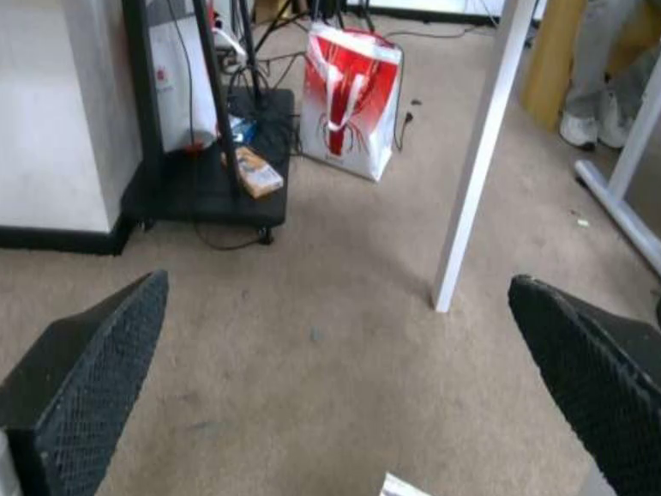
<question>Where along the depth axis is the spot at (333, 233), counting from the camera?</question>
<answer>115.1 cm</answer>
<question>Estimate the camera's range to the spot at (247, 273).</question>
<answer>100.7 cm</answer>
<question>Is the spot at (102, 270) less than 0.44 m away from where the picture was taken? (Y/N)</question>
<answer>N</answer>
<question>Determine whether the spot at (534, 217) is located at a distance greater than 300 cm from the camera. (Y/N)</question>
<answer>N</answer>
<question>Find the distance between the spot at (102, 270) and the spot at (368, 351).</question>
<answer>64.5 cm</answer>
